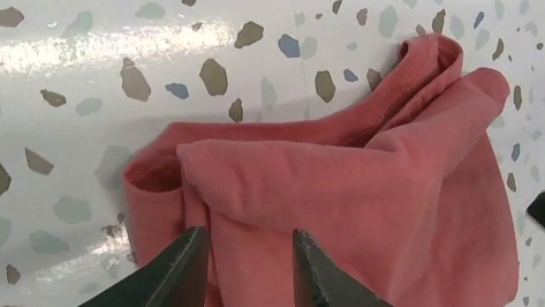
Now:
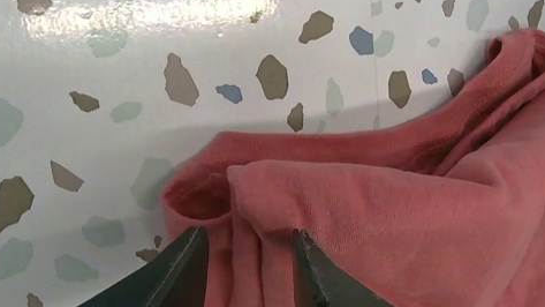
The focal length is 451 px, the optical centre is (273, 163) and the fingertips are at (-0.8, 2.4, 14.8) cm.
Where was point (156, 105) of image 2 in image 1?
[114, 101]
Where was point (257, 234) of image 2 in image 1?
[205, 203]
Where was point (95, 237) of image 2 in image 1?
[65, 214]
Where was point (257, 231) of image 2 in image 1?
[205, 199]
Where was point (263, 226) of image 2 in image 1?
[209, 195]
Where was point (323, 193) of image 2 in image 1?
[255, 163]
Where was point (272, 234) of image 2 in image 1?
[218, 202]
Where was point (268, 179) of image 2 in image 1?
[210, 154]
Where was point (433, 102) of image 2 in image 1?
[355, 97]
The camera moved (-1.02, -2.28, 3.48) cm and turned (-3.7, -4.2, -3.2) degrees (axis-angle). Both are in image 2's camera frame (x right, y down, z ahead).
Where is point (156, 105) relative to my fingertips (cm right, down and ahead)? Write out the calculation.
In image 1: (114, 101)
Lens distortion: small
Without the rotation = (114, 101) rotated by (3.7, 4.2, 3.2) degrees = (153, 65)
Parallax in y = 65 - 105 = -40 px
Pixels from centre = 65 - 163 = -98 px
Depth = (focal length * move down - pixels from centre * move ahead) / parallax = (451 * (-2.28) - (-98) * 3.48) / (-40) = (-1028.28 - (-341.04)) / (-40) = -687.24 / (-40) = 17.2 cm
Right of the camera = (x - centre x) * depth / focal length = (156 - 273) * 17.2 / 451 = -4.5 cm
Down from the camera = (y - centre y) * depth / focal length = (105 - 163) * 17.2 / 451 = -2.2 cm
Offset = (right, down, depth) - fingertips = (-4.5, -2.2, 17.2) - (-0.8, 2.4, 14.8) = (-3.7, -4.6, 2.4) cm
Is that point where the fingertips would close? no
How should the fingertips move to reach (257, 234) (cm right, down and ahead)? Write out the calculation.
In image 1: (205, 203)
Lens distortion: small
Without the rotation = (205, 203) rotated by (3.7, 4.2, 3.2) degrees = (237, 171)
Parallax in y = 171 - 234 = -63 px
Pixels from centre = 171 - 163 = 8 px
Depth = (focal length * move down - pixels from centre * move ahead) / parallax = (451 * (-2.28) - 8 * 3.48) / (-63) = (-1028.28 - 27.84) / (-63) = -1056.12 / (-63) = 16.8 cm
Right of the camera = (x - centre x) * depth / focal length = (257 - 273) * 16.8 / 451 = -0.6 cm
Down from the camera = (y - centre y) * depth / focal length = (234 - 163) * 16.8 / 451 = 2.6 cm
Offset = (right, down, depth) - fingertips = (-0.6, 2.6, 16.8) - (-0.8, 2.4, 14.8) = (0.2, 0.2, 2.0) cm
Is that point where the fingertips would close? maybe
